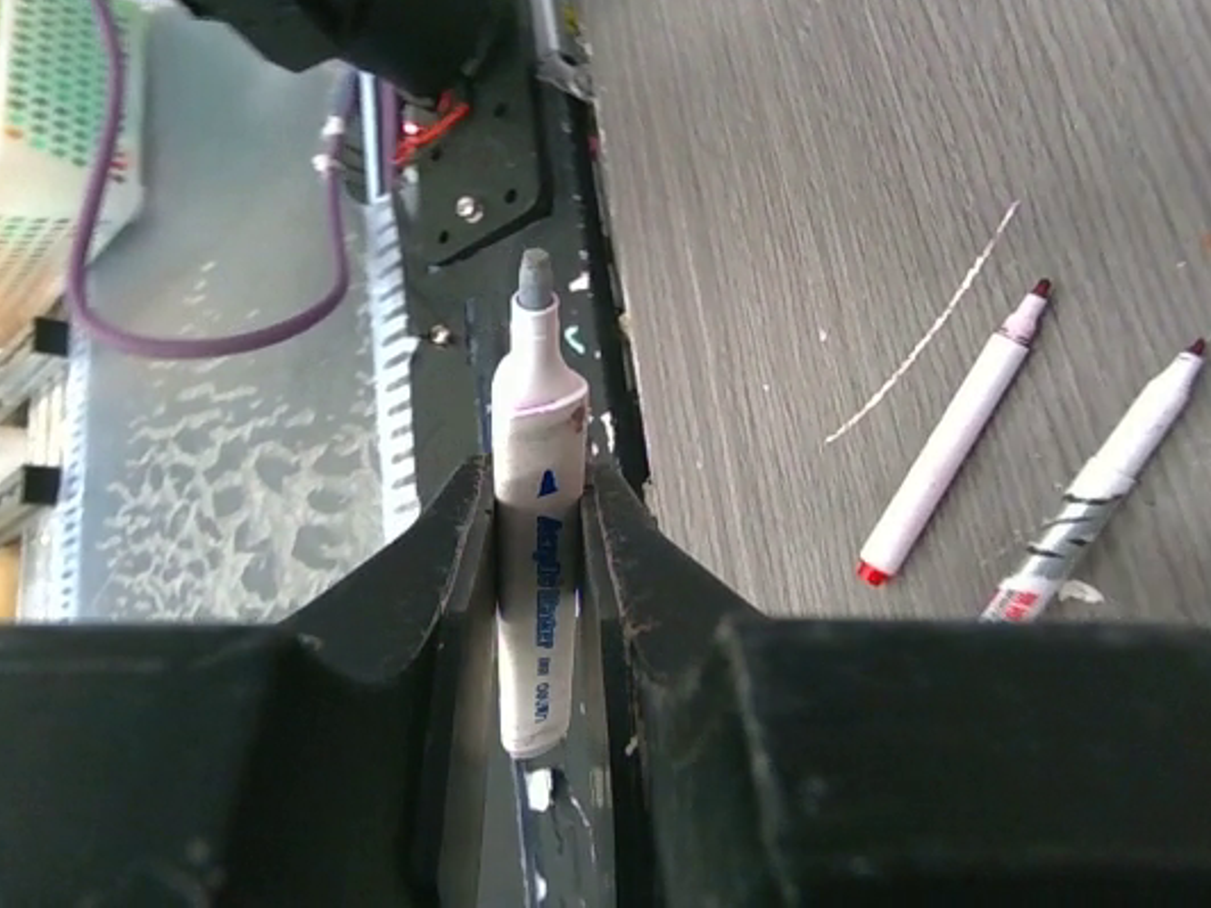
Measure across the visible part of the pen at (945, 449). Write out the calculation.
Actual size ≈ 8.8 cm
Opposite edges: (866, 581), (1047, 281)
Size in the image = sqrt((1047 - 866)^2 + (581 - 281)^2) = 350 px
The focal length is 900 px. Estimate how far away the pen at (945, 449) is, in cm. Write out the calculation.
Distance = focal length * actual size / size in the image = 900 * 8.8 / 350 = 22.6 cm
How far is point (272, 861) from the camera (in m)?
0.038
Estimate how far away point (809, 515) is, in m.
0.254
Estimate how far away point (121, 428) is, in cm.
58.5
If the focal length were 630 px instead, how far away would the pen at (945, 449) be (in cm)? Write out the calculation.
Distance = focal length * actual size / size in the image = 630 * 8.8 / 350 = 15.8 cm
